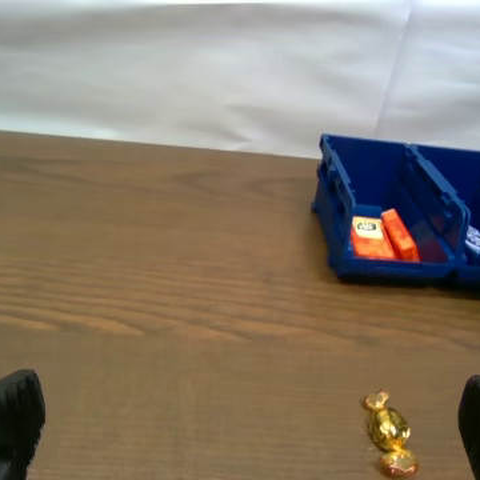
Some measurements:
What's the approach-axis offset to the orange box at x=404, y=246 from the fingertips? Approximately 29 centimeters.
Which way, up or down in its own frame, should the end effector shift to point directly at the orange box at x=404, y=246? Down.
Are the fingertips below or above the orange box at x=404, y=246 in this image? Below.
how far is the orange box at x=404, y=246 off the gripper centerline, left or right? Right 14 centimeters.
